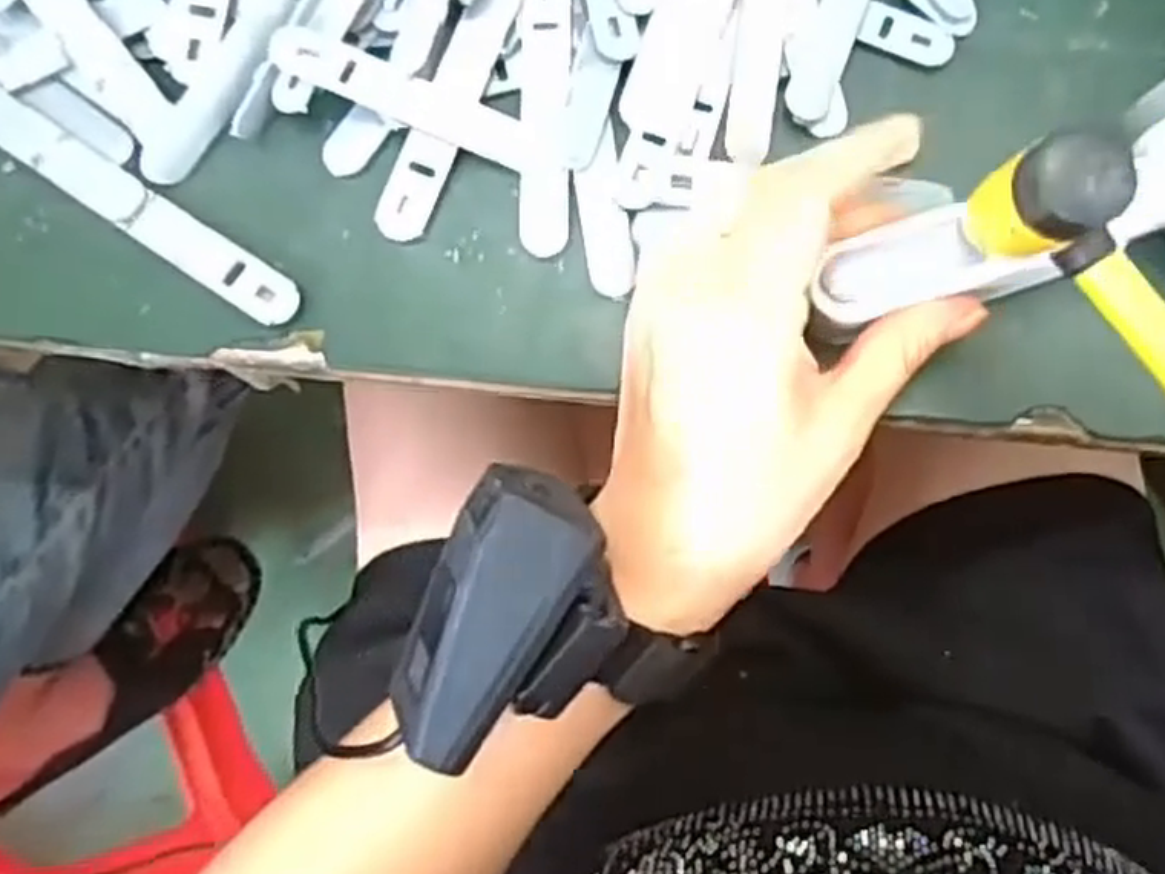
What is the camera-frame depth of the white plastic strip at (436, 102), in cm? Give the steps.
Opposite edges: (269, 57), (562, 146)
Physical span across the view ≈ 9.6 cm
Span in pixels = √((562 - 269)² + (146 - 57)²) = 306 px
Focal length ≈ 1060 px
Distance = focal length × physical span / span in pixels = 1060 × 9.6 / 306 = 33.3 cm
